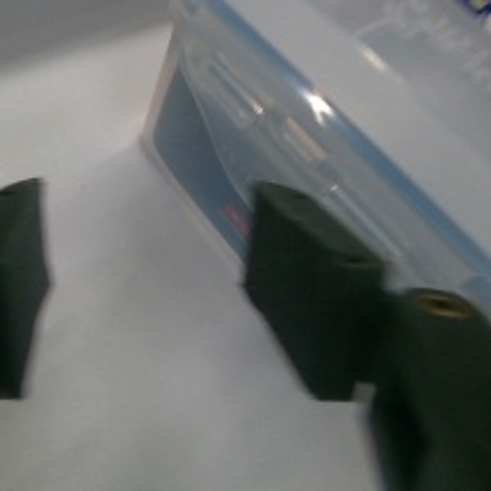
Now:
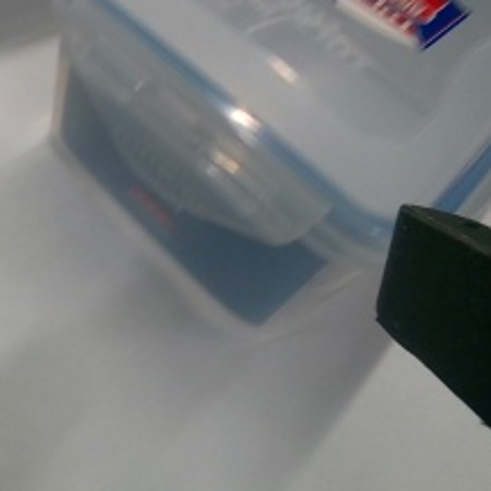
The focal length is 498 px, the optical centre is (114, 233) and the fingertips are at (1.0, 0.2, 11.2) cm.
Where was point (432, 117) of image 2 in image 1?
out of view
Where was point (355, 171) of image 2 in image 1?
out of view
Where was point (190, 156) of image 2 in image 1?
[311, 193]
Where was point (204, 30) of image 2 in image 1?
[338, 54]
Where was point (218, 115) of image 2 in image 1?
[350, 156]
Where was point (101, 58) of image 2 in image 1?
[221, 75]
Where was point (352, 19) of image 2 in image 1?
out of view
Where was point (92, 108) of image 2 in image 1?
[200, 124]
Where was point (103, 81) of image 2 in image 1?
[220, 99]
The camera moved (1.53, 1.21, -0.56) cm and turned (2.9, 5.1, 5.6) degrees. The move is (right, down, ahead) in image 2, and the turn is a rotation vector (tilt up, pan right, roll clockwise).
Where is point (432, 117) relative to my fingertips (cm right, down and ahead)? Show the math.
Match in image 1: out of view, so can't triangulate
Depth by eye ≈ 13.3 cm
Right of the camera = (x - centre x) * depth / focal length = (432 - 114) * 13.3 / 498 = 8.5 cm
Down from the camera = (y - centre y) * depth / focal length = (117 - 233) * 13.3 / 498 = -3.1 cm
Offset = (right, down, depth) - fingertips = (8.5, -3.1, 13.3) - (1.0, 0.2, 11.2) = (7.5, -3.3, 2.1) cm
Would the fingertips close on that exact spot? no
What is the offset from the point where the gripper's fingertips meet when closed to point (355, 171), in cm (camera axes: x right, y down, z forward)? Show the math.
Match in image 1: out of view, so can't triangulate
Depth by eye ≈ 11.7 cm
Right of the camera = (x - centre x) * depth / focal length = (355 - 114) * 11.7 / 498 = 5.7 cm
Down from the camera = (y - centre y) * depth / focal length = (171 - 233) * 11.7 / 498 = -1.5 cm
Offset = (right, down, depth) - fingertips = (5.7, -1.5, 11.7) - (1.0, 0.2, 11.2) = (4.7, -1.7, 0.5) cm
Would the fingertips close on that exact spot? maybe
